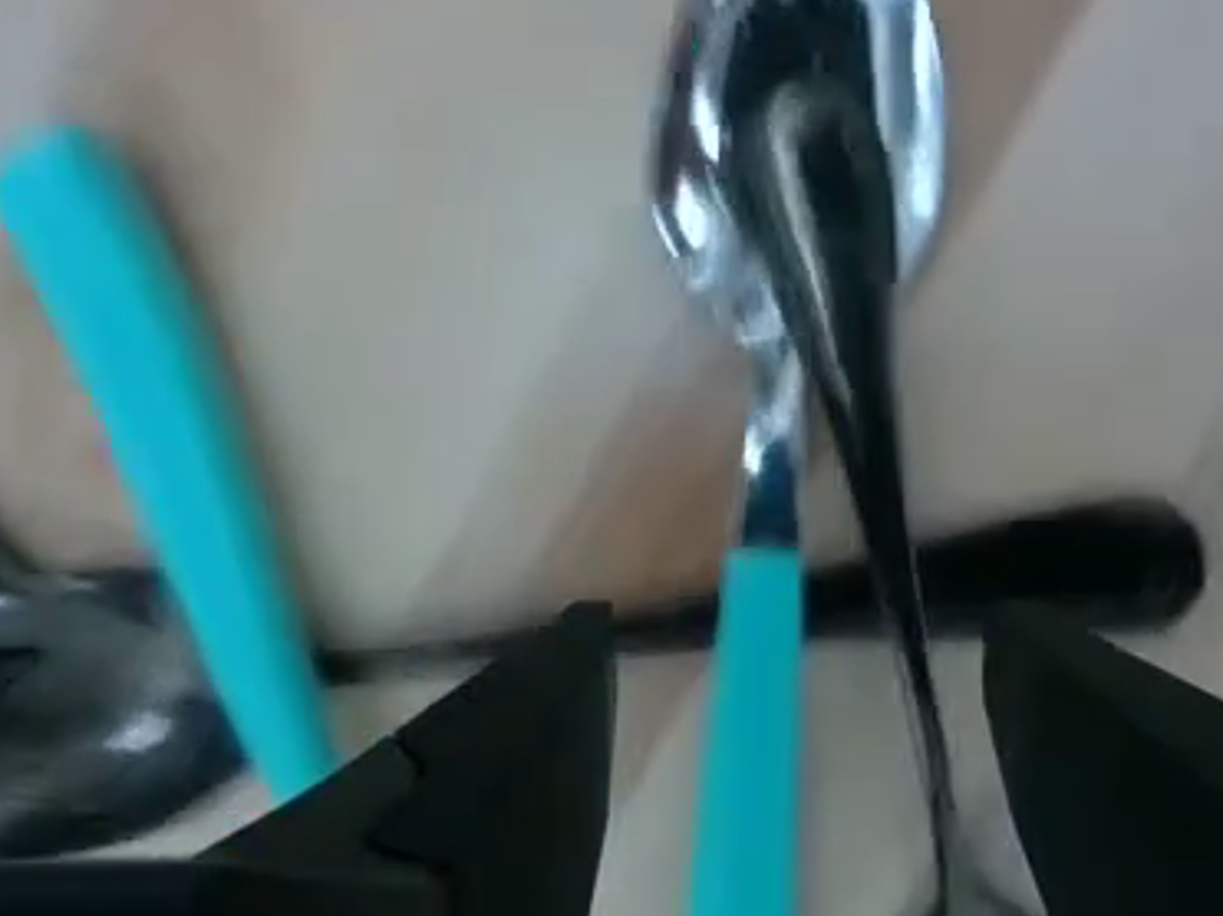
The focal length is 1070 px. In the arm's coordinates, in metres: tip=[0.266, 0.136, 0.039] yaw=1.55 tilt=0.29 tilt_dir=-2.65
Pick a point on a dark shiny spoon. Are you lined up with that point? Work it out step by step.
Dark shiny spoon: pixel (865, 423)
Spot straight below the gripper: (821, 568)
Gap right in the image ≈ 0.007 m
Gap up in the image ≈ 0.022 m
Image right, in the arm's axes = (cos(yaw), sin(yaw)) = (cos(1.55), sin(1.55)) = (0.021, 1.000)
Image up, in the arm's axes = (-sin(yaw), cos(yaw)) = (-1.000, 0.021)
Move = gap right * image right + gap up * image up = 0.007 * (0.021, 1.000) + 0.022 * (-1.000, 0.021) = (-0.022, 0.007) m
New position = tip + move = (0.266, 0.136) + (-0.022, 0.007) = (0.244, 0.143) m
Distance to move = sqrt((-0.022)^2 + 0.007^2) = 0.023 m
Lined up (within 0.02 m)? 0.023 >= 0.02, so no
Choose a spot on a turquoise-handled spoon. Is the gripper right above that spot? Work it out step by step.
Turquoise-handled spoon: pixel (759, 687)
Spot straight below the gripper: (821, 568)
Gap right in the image ≈ -0.008 m
Gap up in the image ≈ -0.014 m
Image right, in the arm's axes = (cos(yaw), sin(yaw)) = (cos(1.55), sin(1.55)) = (0.021, 1.000)
Image up, in the arm's axes = (-sin(yaw), cos(yaw)) = (-1.000, 0.021)
Move = gap right * image right + gap up * image up = -0.008 * (0.021, 1.000) + (-0.014) * (-1.000, 0.021) = (0.014, -0.008) m
New position = tip + move = (0.266, 0.136) + (0.014, -0.008) = (0.280, 0.128) m
Distance to move = sqrt(0.014^2 + (-0.008)^2) = 0.016 m
Lined up (within 0.02 m)? 0.016 < 0.02, so yes
